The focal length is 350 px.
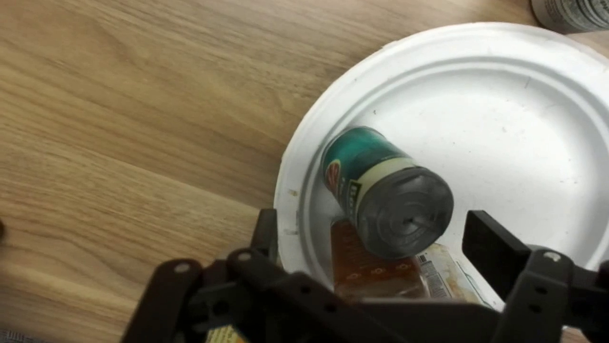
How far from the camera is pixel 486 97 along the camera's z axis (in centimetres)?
19.8

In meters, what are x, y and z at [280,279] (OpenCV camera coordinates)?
(-0.007, 0.029, 0.097)

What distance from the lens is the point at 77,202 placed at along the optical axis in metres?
0.234

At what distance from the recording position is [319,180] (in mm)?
206

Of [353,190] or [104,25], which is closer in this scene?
[353,190]

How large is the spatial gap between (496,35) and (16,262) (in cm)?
33.9

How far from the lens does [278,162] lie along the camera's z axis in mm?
219

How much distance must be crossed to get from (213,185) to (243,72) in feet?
0.242

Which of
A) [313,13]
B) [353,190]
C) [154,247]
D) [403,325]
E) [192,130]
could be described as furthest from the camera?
[154,247]

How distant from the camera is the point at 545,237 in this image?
0.738 feet

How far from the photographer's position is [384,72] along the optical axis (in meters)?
0.181

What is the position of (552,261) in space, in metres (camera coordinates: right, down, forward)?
(0.079, 0.028, 0.112)

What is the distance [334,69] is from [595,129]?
0.146 meters

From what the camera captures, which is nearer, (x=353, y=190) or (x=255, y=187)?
(x=353, y=190)

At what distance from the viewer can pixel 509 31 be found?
0.558ft

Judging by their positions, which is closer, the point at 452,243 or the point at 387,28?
the point at 387,28

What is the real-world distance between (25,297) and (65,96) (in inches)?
6.32

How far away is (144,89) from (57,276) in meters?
0.157

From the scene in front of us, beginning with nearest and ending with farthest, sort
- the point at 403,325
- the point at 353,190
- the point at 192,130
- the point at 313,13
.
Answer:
the point at 403,325, the point at 353,190, the point at 313,13, the point at 192,130

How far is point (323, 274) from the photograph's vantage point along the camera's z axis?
226 millimetres

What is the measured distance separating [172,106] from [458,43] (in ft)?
0.534

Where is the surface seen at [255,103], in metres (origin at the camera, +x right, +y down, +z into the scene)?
(-0.031, -0.042, 0.208)

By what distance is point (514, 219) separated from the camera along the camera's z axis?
8.77 inches
